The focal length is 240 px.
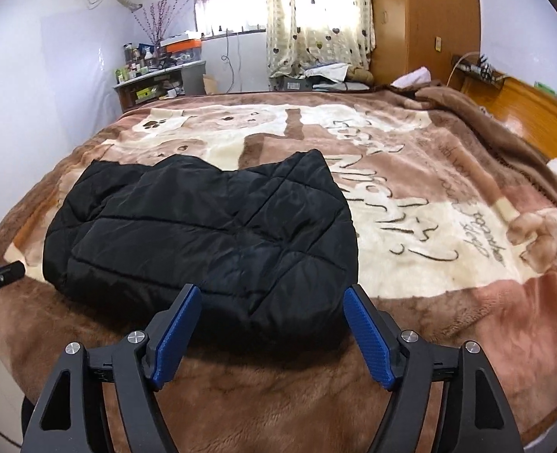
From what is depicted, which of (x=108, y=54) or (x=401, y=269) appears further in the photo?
(x=108, y=54)

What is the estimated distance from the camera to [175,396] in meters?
0.21

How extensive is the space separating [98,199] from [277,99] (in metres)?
1.07

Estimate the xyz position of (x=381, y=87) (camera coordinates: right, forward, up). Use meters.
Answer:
(0.627, 1.175, 0.833)

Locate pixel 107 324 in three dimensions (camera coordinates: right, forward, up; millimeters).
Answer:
(-252, 266, -146)

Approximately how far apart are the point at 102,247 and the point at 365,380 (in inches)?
14.09

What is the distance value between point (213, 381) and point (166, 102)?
147.2 centimetres

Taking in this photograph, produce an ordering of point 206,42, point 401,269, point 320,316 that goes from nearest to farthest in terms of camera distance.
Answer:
1. point 320,316
2. point 401,269
3. point 206,42

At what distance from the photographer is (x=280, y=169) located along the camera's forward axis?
1.012ft

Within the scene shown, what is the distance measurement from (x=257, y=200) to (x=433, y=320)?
0.930 ft

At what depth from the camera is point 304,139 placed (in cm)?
71.8

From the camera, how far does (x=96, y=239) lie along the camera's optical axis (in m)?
0.26

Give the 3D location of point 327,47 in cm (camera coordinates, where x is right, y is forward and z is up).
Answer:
(43.8, 162.7, 154.7)

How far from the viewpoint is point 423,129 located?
2.594 ft

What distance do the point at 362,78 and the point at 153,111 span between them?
1527mm

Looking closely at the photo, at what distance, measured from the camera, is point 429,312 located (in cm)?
26.5

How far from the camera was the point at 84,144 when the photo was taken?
2.409 ft

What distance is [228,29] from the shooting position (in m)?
1.58

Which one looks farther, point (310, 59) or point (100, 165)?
point (310, 59)

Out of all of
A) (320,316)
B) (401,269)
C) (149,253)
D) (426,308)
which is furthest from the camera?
(401,269)

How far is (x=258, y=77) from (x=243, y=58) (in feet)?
0.78

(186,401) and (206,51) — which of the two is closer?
(186,401)

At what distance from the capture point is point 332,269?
0.735ft
